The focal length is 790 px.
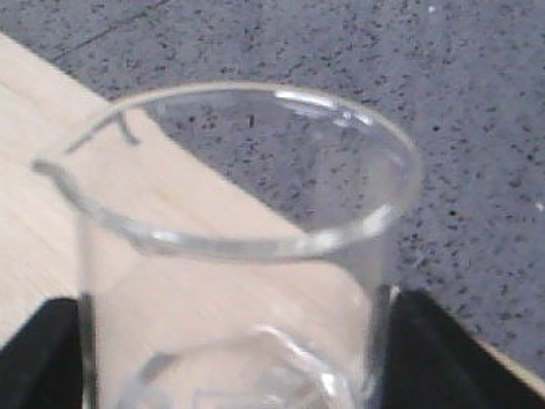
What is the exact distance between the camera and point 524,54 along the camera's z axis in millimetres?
283

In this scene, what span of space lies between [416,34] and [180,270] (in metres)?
0.20

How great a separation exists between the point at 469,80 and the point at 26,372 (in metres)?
0.21

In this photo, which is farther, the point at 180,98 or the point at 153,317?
the point at 180,98

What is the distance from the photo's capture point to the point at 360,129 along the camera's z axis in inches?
9.63

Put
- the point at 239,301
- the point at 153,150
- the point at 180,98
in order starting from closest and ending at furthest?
the point at 239,301, the point at 153,150, the point at 180,98

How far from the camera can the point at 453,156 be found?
24.6 cm

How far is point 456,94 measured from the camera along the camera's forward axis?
0.881 ft

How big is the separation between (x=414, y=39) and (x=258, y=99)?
0.07m

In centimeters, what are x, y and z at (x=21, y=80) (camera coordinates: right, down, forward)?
(-8.2, -4.1, 25.6)

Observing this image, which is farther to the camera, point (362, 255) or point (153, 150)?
point (153, 150)

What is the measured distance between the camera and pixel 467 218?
227 mm

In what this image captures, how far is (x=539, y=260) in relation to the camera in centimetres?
21.5

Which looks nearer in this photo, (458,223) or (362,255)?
(362,255)

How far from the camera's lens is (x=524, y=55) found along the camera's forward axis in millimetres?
282

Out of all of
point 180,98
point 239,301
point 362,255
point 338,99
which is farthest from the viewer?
point 180,98

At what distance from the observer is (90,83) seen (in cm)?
28.5

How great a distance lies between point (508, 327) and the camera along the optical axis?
7.87 inches

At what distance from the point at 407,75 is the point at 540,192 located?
6.8 centimetres

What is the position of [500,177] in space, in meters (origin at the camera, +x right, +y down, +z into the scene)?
(0.067, -0.008, 0.238)

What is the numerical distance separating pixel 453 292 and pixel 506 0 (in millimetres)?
150

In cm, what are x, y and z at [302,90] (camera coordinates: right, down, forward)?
(1.0, -3.9, 26.9)

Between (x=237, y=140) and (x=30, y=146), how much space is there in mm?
64
